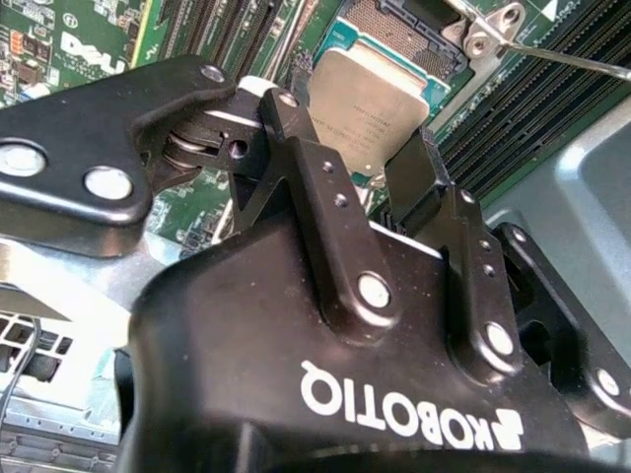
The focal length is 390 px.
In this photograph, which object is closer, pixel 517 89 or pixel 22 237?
pixel 22 237

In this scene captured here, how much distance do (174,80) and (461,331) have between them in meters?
0.078

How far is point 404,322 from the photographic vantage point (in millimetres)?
68

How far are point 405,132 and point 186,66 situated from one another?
7.7 centimetres

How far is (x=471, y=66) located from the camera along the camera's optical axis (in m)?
0.149

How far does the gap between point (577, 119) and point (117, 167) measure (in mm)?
177

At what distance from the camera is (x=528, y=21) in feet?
0.455

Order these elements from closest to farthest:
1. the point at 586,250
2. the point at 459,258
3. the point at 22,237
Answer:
the point at 22,237 → the point at 459,258 → the point at 586,250

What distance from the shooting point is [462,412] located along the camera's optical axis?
60 mm

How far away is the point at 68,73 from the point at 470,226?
170 mm

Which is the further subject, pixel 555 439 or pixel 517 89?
pixel 517 89

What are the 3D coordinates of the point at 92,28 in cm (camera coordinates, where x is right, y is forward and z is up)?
(-8.5, 14.9, 8.0)

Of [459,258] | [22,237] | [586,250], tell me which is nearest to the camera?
[22,237]

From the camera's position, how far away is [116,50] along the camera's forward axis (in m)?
0.155

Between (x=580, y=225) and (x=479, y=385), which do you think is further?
(x=580, y=225)

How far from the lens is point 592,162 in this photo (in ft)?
0.547

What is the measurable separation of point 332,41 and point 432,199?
0.059 m

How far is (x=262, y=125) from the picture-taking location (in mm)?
101

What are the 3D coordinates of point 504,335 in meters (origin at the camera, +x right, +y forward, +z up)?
(0.034, 0.070, -0.018)

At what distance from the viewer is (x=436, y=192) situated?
11.5 cm

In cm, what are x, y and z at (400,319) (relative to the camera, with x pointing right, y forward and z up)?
(1.5, 6.8, -1.5)

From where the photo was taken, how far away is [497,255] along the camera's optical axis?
90mm

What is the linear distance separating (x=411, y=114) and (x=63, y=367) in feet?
0.752
